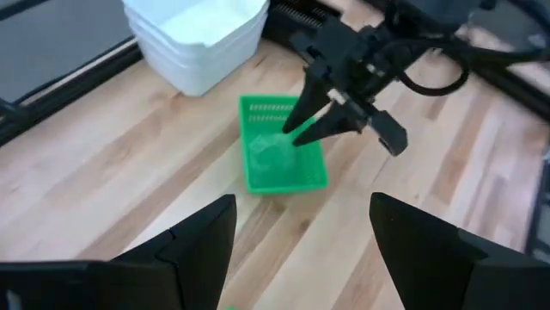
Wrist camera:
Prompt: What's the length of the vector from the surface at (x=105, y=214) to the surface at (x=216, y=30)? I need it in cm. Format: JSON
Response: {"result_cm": 34.5}

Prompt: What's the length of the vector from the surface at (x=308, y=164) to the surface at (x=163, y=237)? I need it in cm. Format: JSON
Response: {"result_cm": 37.3}

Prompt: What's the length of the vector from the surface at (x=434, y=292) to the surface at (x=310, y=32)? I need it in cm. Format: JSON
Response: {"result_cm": 56.5}

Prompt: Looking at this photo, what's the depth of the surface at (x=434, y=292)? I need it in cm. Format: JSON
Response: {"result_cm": 6.9}

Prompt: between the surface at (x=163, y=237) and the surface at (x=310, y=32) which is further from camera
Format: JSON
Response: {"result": "surface at (x=310, y=32)"}

